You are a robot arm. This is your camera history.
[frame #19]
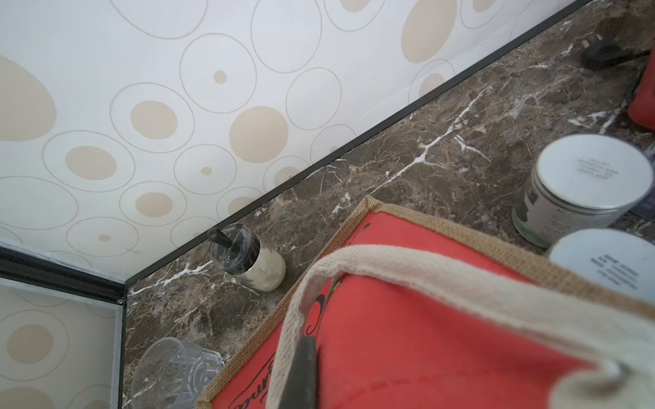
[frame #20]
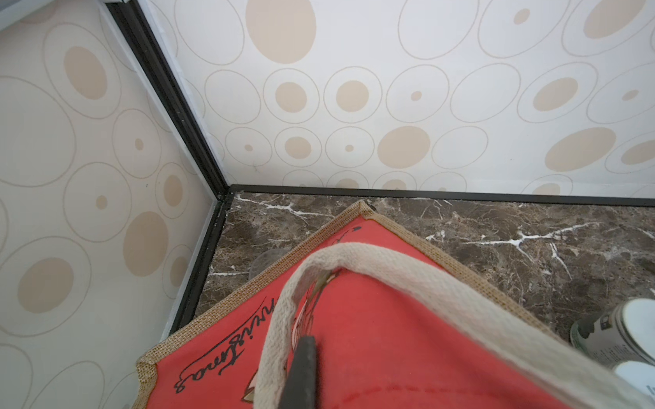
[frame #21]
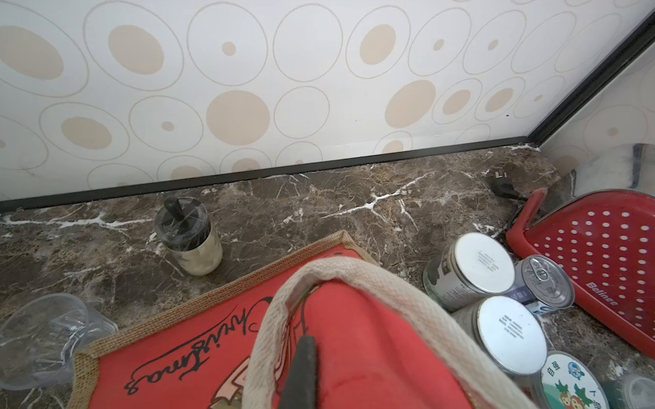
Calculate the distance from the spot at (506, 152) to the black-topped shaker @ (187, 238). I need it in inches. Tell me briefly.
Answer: 28.2 inches or so.
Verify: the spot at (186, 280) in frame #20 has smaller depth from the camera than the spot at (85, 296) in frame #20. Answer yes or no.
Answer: no
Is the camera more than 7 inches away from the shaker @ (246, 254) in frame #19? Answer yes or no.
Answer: yes
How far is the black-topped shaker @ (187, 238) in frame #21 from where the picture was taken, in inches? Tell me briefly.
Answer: Around 12.1 inches.
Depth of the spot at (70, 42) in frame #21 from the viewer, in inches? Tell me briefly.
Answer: Somewhere near 11.5 inches.
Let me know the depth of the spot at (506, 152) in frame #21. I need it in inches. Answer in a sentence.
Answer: I'd estimate 26.0 inches.
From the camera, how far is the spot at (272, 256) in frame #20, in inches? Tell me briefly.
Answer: Estimated at 20.6 inches.
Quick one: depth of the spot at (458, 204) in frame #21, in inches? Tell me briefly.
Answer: Roughly 21.7 inches from the viewpoint.
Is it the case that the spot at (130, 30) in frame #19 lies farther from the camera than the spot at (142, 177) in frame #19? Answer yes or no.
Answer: no
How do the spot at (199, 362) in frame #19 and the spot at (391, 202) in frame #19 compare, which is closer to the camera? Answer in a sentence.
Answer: The spot at (199, 362) in frame #19 is closer.
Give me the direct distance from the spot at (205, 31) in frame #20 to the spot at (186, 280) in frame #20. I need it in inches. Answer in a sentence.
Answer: It comes to 17.7 inches.
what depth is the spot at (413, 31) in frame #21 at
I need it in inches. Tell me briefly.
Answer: 16.3 inches, roughly.
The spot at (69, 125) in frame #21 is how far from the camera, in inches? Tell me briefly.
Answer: Looks like 14.2 inches.
